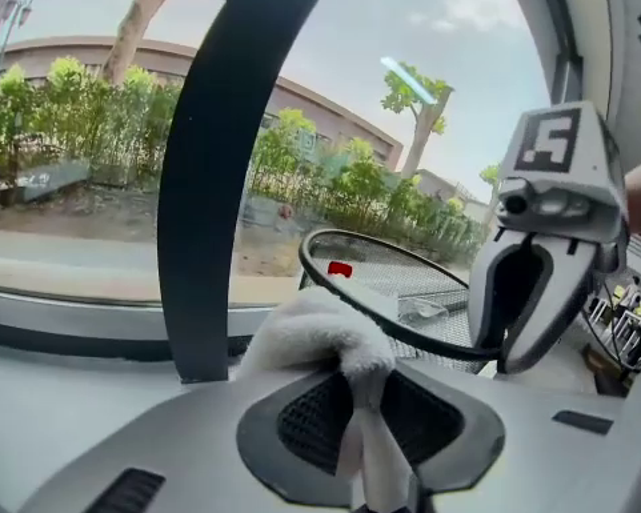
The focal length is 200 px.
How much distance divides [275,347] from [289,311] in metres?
0.019

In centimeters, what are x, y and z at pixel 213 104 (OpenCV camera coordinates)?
(-9.4, -12.5, 14.1)

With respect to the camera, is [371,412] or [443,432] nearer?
[443,432]

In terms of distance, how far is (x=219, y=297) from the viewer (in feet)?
0.743

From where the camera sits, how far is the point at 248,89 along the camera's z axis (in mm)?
145

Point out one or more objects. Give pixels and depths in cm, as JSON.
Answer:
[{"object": "white cloth", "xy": [320, 329], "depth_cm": 9.3}]

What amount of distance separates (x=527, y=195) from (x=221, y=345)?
36.4cm

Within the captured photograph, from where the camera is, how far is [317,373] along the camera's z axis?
0.082 meters

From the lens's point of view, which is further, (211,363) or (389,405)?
(211,363)

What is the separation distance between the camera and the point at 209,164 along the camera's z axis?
164mm

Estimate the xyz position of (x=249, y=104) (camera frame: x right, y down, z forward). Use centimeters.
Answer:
(-6.6, -13.1, 15.3)

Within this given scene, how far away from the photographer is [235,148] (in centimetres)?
16.6

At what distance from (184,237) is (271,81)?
161 millimetres

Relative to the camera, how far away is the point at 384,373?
0.262 ft

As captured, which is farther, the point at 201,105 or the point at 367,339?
the point at 201,105

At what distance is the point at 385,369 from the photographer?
0.260 feet

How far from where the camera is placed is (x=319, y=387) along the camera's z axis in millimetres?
74

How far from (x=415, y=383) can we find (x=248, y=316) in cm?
32.9
